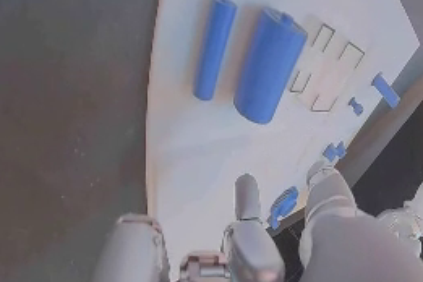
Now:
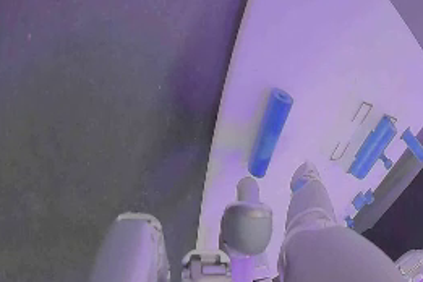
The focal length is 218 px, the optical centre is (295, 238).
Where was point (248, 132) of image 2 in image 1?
[191, 52]
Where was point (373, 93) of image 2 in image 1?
[336, 22]
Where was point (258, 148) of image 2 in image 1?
[201, 66]
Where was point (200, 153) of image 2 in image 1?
[139, 78]
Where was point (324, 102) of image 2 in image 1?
hidden
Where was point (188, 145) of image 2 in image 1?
[125, 68]
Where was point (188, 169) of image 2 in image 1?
[128, 98]
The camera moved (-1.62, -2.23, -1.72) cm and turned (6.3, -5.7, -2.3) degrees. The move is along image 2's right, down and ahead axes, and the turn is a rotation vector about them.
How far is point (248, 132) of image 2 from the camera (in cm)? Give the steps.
In image 1: (191, 52)
Lens distortion: too large to triangulate
Depth by eye ≈ 13.3 cm
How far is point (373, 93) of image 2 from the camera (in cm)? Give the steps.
In image 1: (336, 22)
Lens distortion: too large to triangulate
Depth by eye ≈ 18.4 cm
